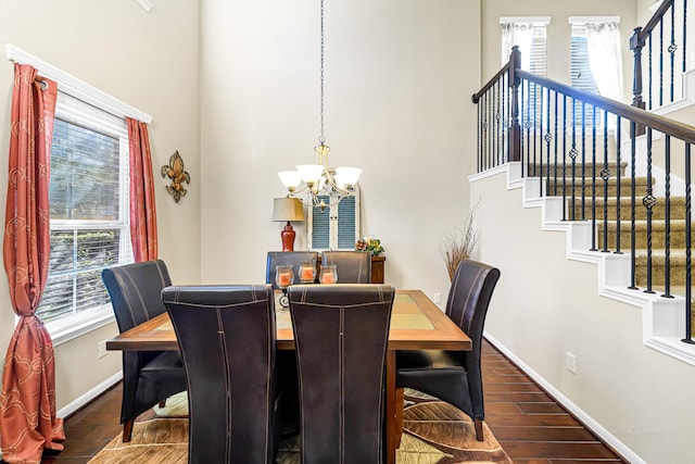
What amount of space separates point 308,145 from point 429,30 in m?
2.10

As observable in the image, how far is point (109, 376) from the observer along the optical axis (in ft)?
9.23

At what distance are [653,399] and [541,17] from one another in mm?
4597

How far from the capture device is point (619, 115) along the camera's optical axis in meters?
2.05

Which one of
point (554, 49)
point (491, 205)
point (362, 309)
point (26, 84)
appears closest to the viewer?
point (362, 309)

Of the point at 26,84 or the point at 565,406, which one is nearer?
the point at 26,84

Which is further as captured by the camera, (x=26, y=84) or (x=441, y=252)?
(x=441, y=252)

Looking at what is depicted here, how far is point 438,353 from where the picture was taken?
2.11 m

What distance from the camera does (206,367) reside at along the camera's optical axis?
5.06 ft

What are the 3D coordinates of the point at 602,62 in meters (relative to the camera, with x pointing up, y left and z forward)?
(2.17, -3.26, 4.39)

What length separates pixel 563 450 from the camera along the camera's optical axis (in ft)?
6.55

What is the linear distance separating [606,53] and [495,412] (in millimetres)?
4652

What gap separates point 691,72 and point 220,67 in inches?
182

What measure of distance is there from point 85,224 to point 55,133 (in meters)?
0.67

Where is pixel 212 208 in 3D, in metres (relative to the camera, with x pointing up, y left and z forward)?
(0.30, 1.72, 4.38)

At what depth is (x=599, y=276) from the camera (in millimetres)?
2092

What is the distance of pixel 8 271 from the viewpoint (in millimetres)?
1928

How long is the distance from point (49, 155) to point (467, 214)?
13.2 ft

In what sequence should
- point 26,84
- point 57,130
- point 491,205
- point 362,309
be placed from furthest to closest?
point 491,205 → point 57,130 → point 26,84 → point 362,309

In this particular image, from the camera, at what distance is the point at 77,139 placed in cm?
257

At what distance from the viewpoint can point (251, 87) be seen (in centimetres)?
437

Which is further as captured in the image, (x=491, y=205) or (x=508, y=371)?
(x=491, y=205)

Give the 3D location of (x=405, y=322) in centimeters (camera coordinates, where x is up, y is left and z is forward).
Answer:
(-50, -32, 191)
